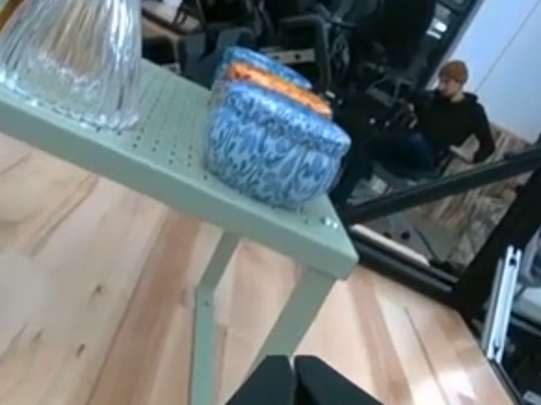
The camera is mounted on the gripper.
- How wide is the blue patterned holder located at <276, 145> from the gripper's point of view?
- roughly 6.0 centimeters
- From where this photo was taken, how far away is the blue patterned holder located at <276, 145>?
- 25.0 centimeters, roughly.
